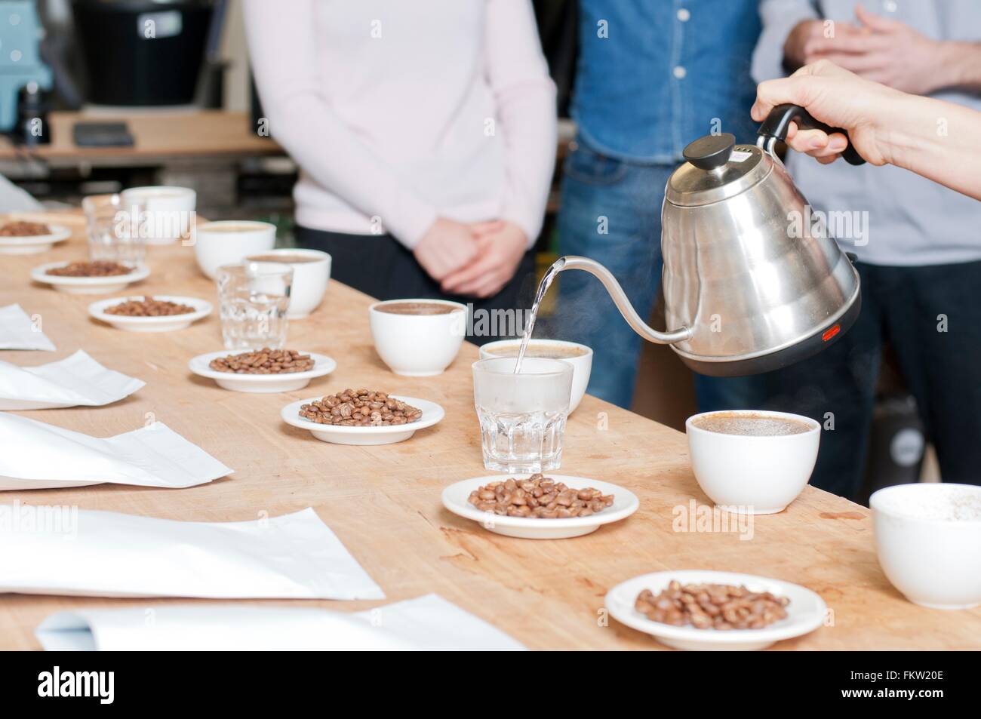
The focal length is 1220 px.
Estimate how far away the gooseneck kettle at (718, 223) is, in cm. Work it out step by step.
Edges: (624, 319), (840, 130)
Actual size ≈ 26.3 cm
Apparent size = √((840 − 624)² + (319 − 130)²) = 287 px
Distance from the camera = focal length × actual size ÷ apparent size = 1220 × 26.3 ÷ 287 = 111.8 cm
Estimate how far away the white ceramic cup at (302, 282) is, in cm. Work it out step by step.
Edges: (245, 262), (331, 262)
Actual size ≈ 12.8 cm
Apparent size = 331 − 245 = 86 px
Distance from the camera = focal length × actual size ÷ apparent size = 1220 × 12.8 ÷ 86 = 181.6 cm
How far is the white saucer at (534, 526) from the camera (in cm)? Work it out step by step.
Edges: (443, 506), (639, 506)
Actual size ≈ 15.7 cm
Apparent size = 639 − 443 = 196 px
Distance from the camera = focal length × actual size ÷ apparent size = 1220 × 15.7 ÷ 196 = 97.7 cm
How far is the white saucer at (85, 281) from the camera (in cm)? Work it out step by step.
Edges: (30, 276), (147, 276)
Actual size ≈ 18.5 cm
Apparent size = 147 − 30 = 117 px
Distance from the camera = focal length × actual size ÷ apparent size = 1220 × 18.5 ÷ 117 = 192.9 cm
